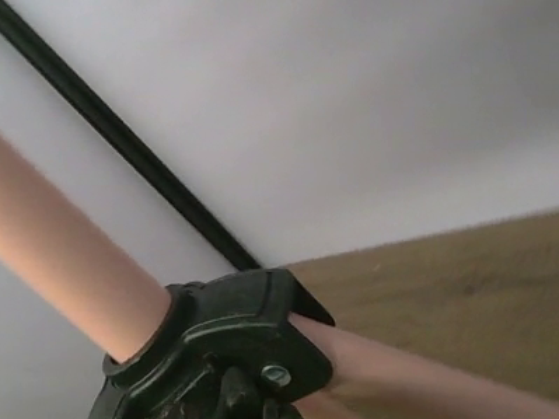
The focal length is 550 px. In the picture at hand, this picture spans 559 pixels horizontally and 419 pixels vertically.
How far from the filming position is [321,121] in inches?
23.67

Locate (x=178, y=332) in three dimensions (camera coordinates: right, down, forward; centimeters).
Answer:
(-2.0, 2.4, 10.6)

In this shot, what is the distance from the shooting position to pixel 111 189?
800 mm

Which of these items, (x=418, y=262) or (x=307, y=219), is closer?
(x=418, y=262)

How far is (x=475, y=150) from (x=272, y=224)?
0.330 metres

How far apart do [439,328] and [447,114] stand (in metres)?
0.195

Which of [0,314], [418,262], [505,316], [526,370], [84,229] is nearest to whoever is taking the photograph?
[84,229]

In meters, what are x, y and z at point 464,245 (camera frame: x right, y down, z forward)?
(0.187, 0.038, 0.577)

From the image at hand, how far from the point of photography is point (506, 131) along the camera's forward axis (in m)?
0.504

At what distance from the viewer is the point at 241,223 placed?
2.720 ft

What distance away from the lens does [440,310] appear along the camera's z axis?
528 mm

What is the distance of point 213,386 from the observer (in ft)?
0.332

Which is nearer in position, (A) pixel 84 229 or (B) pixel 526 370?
(A) pixel 84 229

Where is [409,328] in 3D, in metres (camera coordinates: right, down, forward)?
(0.125, 0.116, 0.538)

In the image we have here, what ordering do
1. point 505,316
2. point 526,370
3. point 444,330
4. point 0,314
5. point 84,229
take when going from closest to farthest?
point 84,229 → point 526,370 → point 505,316 → point 444,330 → point 0,314

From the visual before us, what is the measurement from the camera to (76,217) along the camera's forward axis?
0.107 metres

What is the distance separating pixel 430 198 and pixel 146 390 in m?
0.537

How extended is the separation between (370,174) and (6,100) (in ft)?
1.657

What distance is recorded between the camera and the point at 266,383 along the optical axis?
0.105 metres

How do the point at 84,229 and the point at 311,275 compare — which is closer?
the point at 84,229

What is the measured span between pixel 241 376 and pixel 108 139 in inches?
29.67

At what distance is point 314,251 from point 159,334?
0.685 metres

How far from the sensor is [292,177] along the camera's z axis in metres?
0.691
